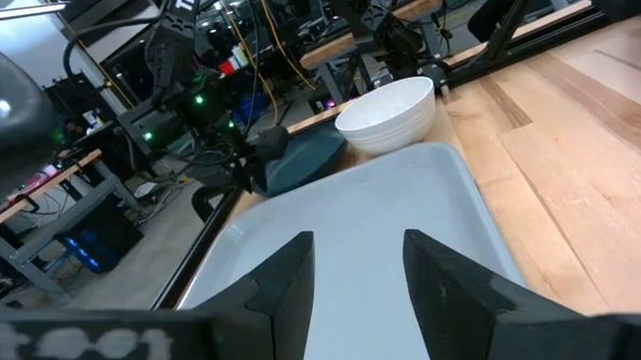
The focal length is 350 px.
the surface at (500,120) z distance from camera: 0.463m
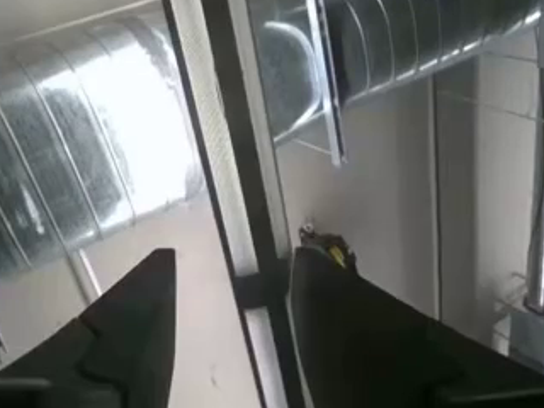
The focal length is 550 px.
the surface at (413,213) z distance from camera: 1.964m
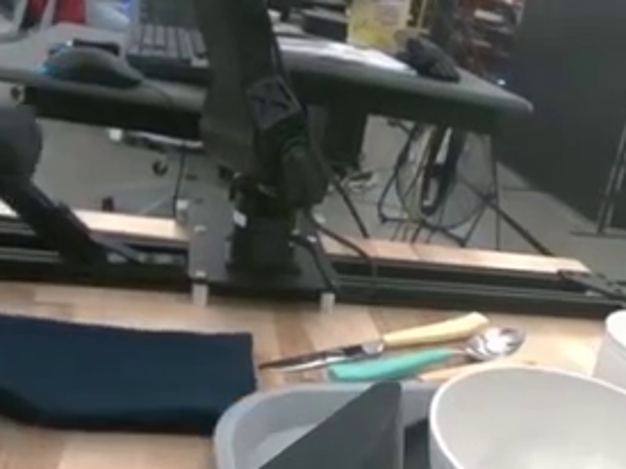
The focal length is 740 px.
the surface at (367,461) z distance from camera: 0.078m
